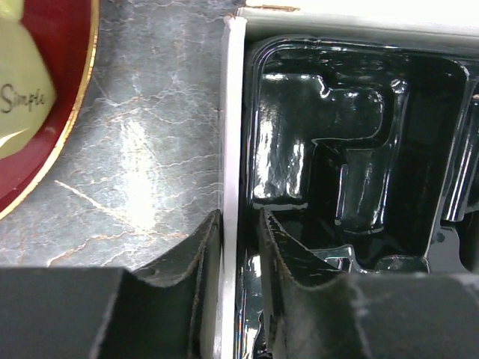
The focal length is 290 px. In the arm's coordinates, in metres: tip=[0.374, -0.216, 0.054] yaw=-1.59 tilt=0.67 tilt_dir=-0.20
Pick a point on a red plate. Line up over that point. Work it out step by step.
Red plate: pixel (62, 26)
Spot straight below the gripper: (240, 217)
Offset right in the picture ≈ -0.083 m
Offset up in the picture ≈ 0.093 m
Picture right, in the arm's axes = (cos(yaw), sin(yaw)) = (cos(-1.59), sin(-1.59)) = (-0.019, -1.000)
Picture up, in the arm's axes = (-sin(yaw), cos(yaw)) = (1.000, -0.019)
Move = offset right × picture right + offset up × picture up = -0.083 × (-0.019, -1.000) + 0.093 × (1.000, -0.019) = (0.095, 0.081) m
Goal = tip + move = (0.374, -0.216) + (0.095, 0.081) = (0.469, -0.135) m
Distance to move = √(0.095² + 0.081²) = 0.125 m
Lined up before the move (within 0.02 m)? 0.125 ≥ 0.02, so no
